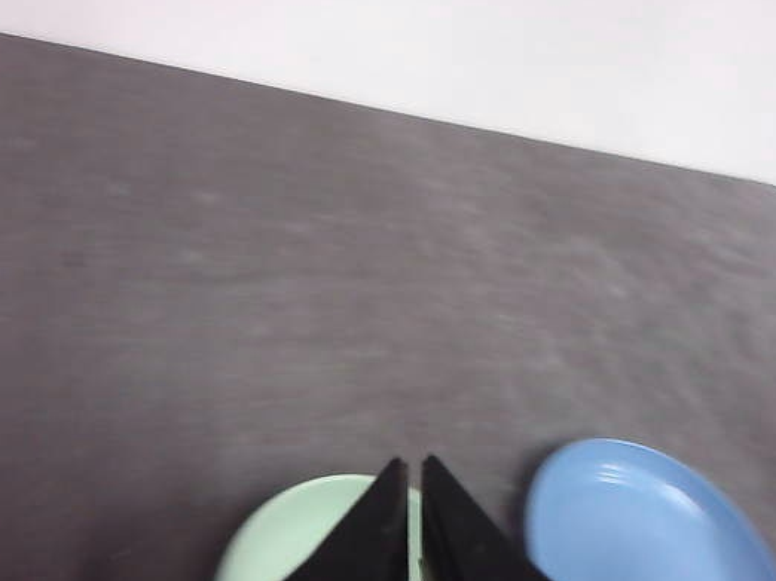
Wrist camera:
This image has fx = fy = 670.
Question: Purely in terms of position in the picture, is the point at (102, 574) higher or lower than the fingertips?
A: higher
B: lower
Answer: B

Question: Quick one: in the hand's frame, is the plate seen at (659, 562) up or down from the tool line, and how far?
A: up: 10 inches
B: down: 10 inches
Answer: B

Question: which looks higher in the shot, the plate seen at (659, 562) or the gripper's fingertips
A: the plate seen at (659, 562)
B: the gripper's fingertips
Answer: B

